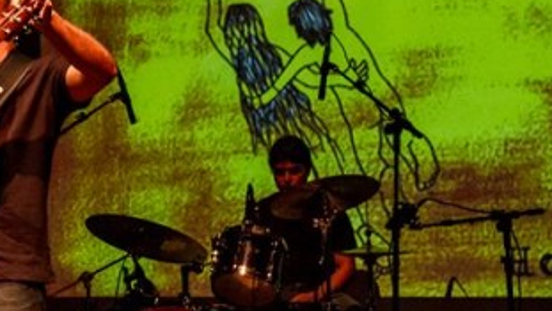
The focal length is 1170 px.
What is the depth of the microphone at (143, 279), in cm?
524.6
